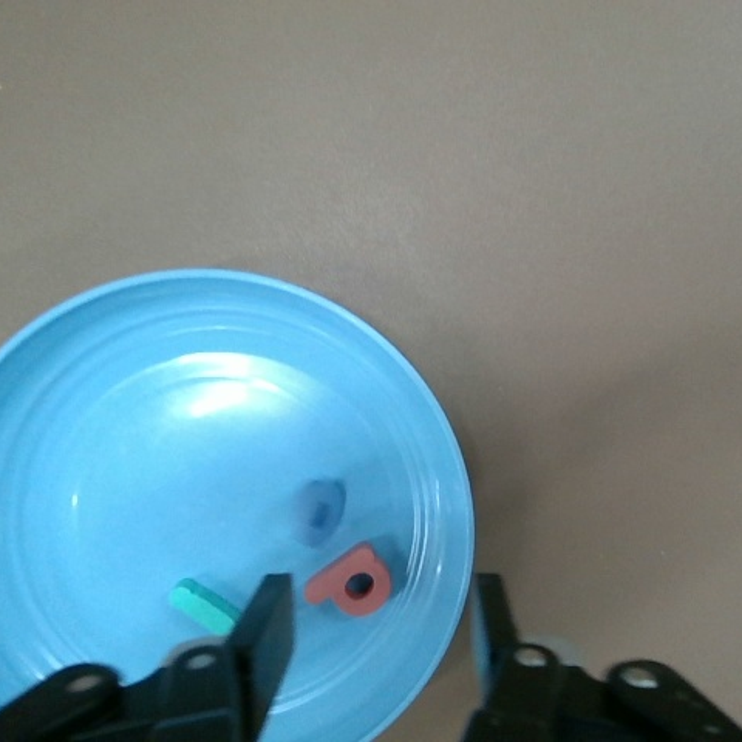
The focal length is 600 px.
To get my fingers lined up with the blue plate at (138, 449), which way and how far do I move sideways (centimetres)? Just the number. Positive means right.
-10.0
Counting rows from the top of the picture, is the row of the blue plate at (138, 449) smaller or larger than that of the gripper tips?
smaller
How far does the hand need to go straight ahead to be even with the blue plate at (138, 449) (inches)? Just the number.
2.8
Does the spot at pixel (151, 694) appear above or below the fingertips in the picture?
below
